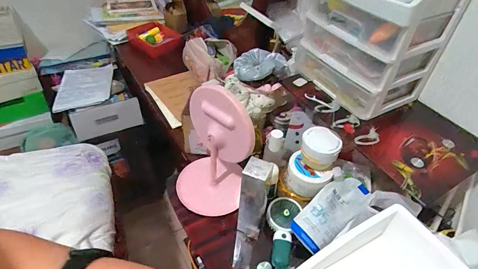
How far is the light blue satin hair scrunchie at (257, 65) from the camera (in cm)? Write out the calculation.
Endpoints: (233, 69), (287, 61)
Real size ≈ 13.1 cm
Size in pixels = √((287 - 233)² + (69 - 61)²) = 55 px
Focal length ≈ 300 px
Distance from the camera = focal length × real size / size in pixels = 300 × 13.1 / 55 = 71.5 cm
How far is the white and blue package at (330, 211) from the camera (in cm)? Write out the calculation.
Endpoints: (299, 240), (362, 183)
Real size ≈ 17.7 cm
Size in pixels = √((362 - 299)² + (240 - 183)²) = 85 px
Distance from the camera = focal length × real size / size in pixels = 300 × 17.7 / 85 = 62.5 cm
